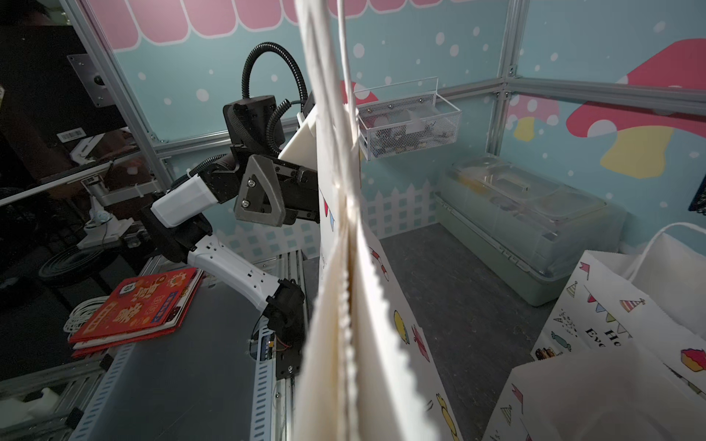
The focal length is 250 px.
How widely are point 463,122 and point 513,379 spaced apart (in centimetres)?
73.1

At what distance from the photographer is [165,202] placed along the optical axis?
0.44m

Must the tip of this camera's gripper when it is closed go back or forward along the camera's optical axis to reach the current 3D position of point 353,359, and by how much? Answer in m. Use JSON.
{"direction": "back", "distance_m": 0.034}

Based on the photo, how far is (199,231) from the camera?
0.49 metres

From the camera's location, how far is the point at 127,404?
0.54 meters

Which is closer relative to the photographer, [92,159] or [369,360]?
[369,360]

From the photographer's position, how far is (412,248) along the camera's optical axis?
0.82m

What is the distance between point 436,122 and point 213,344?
2.554 feet

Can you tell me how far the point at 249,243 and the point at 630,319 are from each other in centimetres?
87.7

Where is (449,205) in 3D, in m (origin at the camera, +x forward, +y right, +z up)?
(0.817, 0.337, 0.025)

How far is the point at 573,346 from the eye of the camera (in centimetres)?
41.6

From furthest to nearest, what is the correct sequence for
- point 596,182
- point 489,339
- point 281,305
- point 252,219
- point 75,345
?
point 75,345
point 596,182
point 489,339
point 281,305
point 252,219

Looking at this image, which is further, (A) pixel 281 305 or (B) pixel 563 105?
(B) pixel 563 105

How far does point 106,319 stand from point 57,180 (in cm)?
37.4

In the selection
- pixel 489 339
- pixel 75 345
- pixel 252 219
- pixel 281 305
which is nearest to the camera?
pixel 252 219

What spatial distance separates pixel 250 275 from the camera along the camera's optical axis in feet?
1.70

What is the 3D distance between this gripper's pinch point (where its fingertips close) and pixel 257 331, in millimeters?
646

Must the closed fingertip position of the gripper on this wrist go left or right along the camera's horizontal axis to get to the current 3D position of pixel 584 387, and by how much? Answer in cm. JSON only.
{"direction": "right", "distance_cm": 25.6}

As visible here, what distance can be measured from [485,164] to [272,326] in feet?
2.45

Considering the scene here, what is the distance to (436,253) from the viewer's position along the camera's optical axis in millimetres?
793

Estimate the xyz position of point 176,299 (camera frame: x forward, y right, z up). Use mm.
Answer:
(728, -505, -238)

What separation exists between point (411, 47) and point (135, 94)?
70.4 cm

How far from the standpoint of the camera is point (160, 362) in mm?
611

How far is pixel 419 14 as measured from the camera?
644 millimetres

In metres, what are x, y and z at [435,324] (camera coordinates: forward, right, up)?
(0.600, 0.214, -0.252)

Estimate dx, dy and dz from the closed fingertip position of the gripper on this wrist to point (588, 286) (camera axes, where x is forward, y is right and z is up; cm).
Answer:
(28.0, 36.6, -5.3)

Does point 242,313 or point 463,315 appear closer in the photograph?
point 463,315
